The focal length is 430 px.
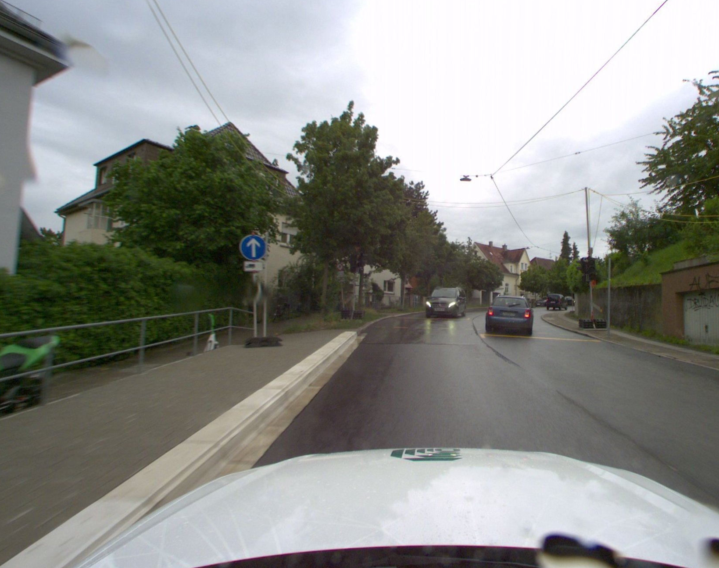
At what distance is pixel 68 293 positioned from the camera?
8.58 metres

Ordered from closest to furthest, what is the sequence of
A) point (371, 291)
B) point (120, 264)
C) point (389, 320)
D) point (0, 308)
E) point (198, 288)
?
point (0, 308), point (120, 264), point (198, 288), point (389, 320), point (371, 291)

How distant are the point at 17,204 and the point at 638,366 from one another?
39.5 ft

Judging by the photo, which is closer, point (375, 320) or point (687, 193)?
point (375, 320)

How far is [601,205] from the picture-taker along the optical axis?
15.9 m

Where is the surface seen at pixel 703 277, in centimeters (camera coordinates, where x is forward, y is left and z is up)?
(1190, -1077, 19)

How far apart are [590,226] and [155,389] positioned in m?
17.1

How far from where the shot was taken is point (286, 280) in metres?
25.4

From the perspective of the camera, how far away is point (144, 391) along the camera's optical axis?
576 centimetres

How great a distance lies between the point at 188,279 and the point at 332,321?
5.45 metres

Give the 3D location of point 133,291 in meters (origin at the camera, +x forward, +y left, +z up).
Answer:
(10.55, 5.04, -0.17)

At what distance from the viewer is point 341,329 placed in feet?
47.5

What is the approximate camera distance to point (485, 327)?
15095 millimetres

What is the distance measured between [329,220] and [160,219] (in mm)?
5636

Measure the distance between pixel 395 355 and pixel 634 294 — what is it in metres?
12.8

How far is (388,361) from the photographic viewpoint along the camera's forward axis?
8.84 metres

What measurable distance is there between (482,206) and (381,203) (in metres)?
5.16

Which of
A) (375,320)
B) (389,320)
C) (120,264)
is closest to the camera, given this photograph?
(120,264)

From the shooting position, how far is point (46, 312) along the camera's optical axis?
8201 millimetres

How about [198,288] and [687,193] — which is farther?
[687,193]

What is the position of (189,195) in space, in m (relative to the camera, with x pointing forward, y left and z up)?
(15.81, 5.73, 3.02)

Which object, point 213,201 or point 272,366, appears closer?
point 272,366

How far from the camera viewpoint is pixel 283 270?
84.6 feet
